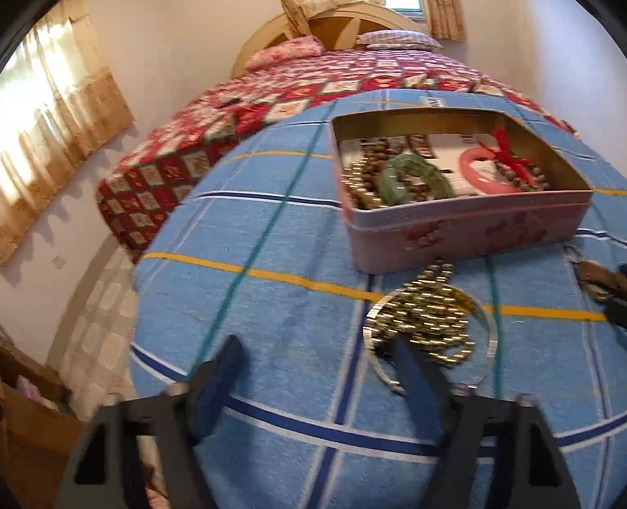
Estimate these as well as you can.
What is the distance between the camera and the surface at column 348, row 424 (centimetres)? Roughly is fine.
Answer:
9 cm
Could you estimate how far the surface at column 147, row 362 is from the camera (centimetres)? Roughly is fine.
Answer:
12 cm
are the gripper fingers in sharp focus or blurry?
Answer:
The gripper fingers look blurry.
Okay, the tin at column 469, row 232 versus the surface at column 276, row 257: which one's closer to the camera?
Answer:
the tin at column 469, row 232
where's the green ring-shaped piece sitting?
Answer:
It's inside the open pinkish box on the blue cloth.
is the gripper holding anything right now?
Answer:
No, it's empty.
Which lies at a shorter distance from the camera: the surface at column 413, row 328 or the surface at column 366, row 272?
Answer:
the surface at column 413, row 328
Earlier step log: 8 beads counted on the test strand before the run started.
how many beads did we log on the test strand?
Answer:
8 beads
